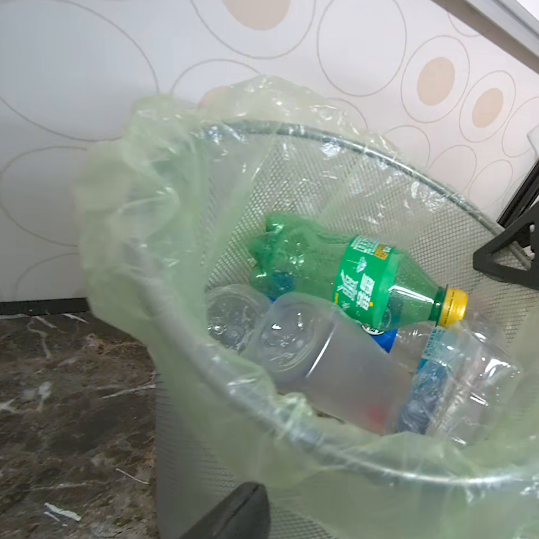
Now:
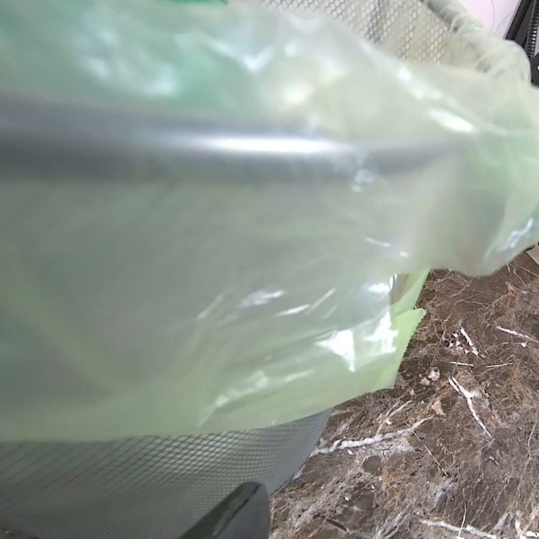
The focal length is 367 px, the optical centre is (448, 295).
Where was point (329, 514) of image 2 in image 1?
out of view
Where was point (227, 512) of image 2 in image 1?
on the gripper
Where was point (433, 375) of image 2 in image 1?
hidden
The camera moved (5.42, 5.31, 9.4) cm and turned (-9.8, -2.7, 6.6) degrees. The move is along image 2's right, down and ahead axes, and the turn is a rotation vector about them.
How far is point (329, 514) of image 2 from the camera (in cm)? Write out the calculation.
Same point in image 1: out of view, so can't triangulate
Depth by eye ≈ 27.8 cm
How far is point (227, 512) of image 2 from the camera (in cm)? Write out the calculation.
Same point in image 1: it moves with the camera, so can't triangulate
Depth by eye ≈ 7.9 cm
